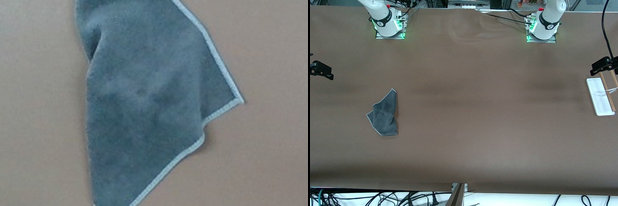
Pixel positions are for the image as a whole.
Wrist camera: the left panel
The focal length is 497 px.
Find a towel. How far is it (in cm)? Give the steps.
Location: (146, 100)
Opposite edges: (86, 102), (236, 88)
Apparent size = sqrt((236 - 86)^2 + (102 - 88)^2) = 151 px
Real size ≈ 16.9 cm
Depth = focal length * real size / apparent size = 497 * 16.9 / 151 = 55.6 cm
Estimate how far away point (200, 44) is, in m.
0.544
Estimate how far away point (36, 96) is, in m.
0.558
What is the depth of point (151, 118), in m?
0.558
